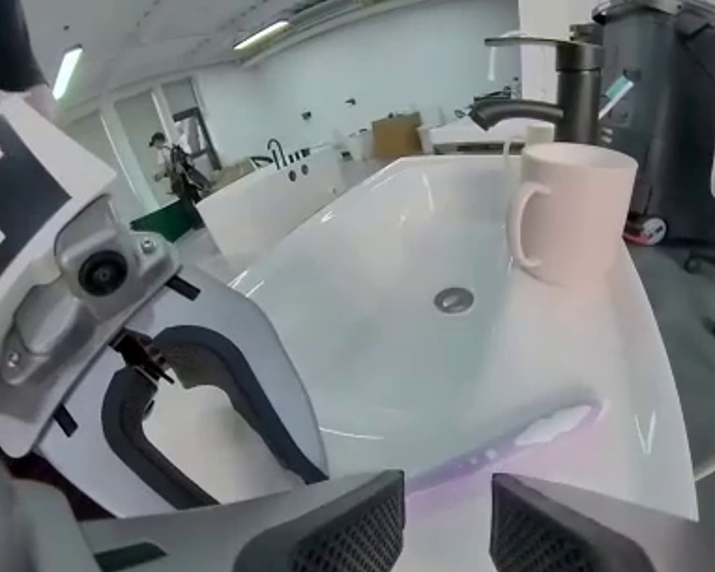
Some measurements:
What's the range from the camera to pixel (x=459, y=301)?
A) 20.0 centimetres
B) 10.0 centimetres
C) 39.8 centimetres
D) 79.2 centimetres
Answer: C) 39.8 centimetres
For the log: distance between the lilac brush at (x=528, y=436) and pixel (x=465, y=563)?
A) 15.2 centimetres
B) 6.6 centimetres
C) 10.0 centimetres
Answer: B) 6.6 centimetres
From where this photo was taken, how far away is the lilac brush at (x=528, y=436)?
A) 2.7 centimetres
B) 5.3 centimetres
C) 10.4 centimetres
Answer: C) 10.4 centimetres
Which of these two is further from the camera: pixel (x=465, y=563), pixel (x=444, y=139)?
A) pixel (x=444, y=139)
B) pixel (x=465, y=563)
Answer: A) pixel (x=444, y=139)
